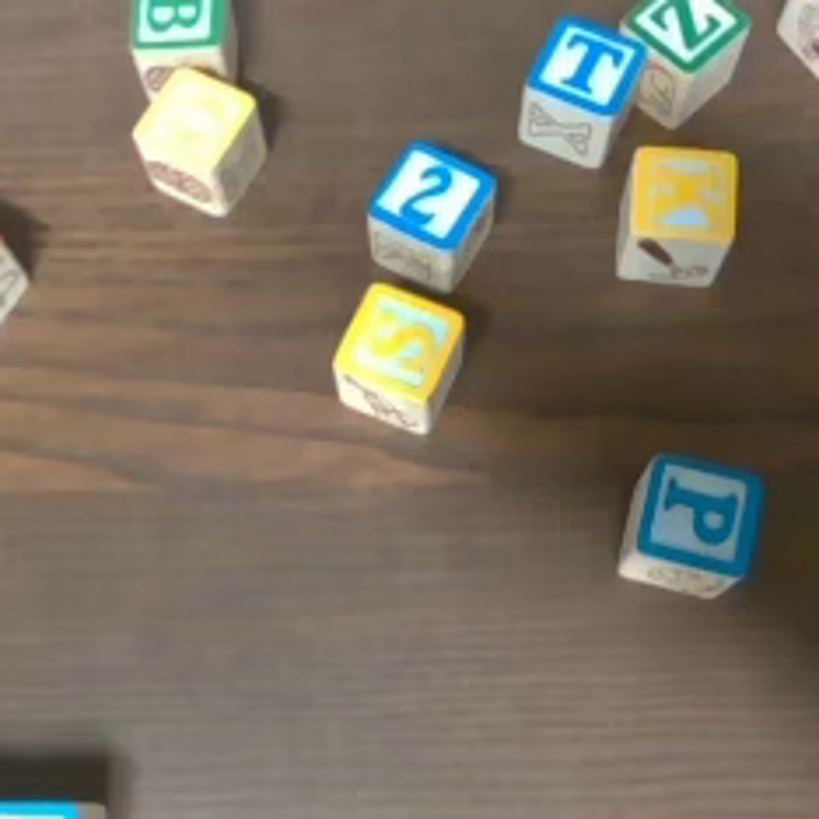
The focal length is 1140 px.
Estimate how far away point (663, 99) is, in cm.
36.6
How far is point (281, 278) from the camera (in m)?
0.37
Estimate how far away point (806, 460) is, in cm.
33.9
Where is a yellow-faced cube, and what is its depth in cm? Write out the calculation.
Position in the image: (400, 355)
Edge pixels: (375, 414), (423, 298)
Span in the image = sqrt((423 - 375)**2 + (414 - 298)**2) = 126 px
Real span ~ 3.7 cm
Depth = focal length * real span / span in the image = 1140 * 3.7 / 126 = 33.5 cm
